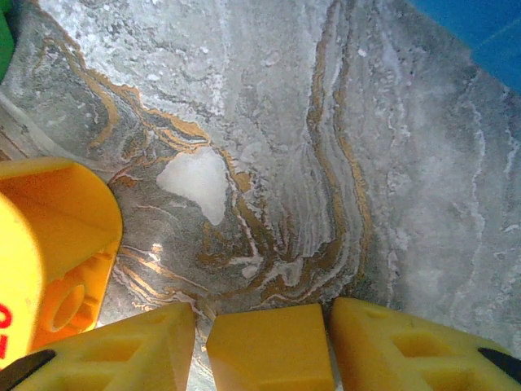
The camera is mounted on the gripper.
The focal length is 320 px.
- the yellow brick at (269, 358) range from camera: 0.075 m
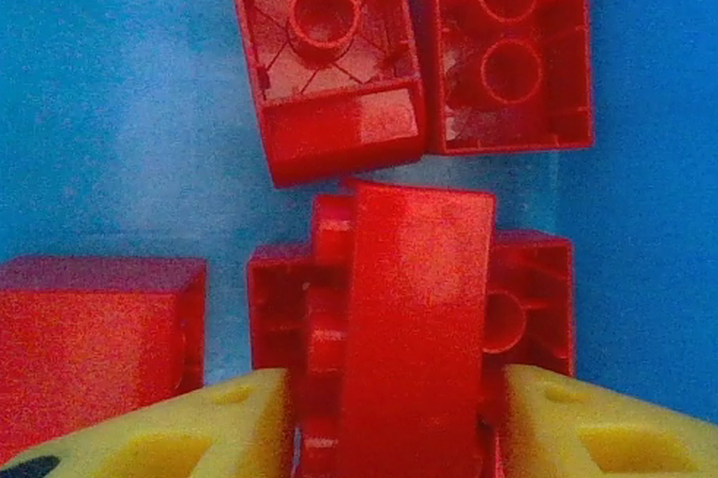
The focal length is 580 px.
- the red curved plastic brick at (408, 329) range from camera: 0.078 m
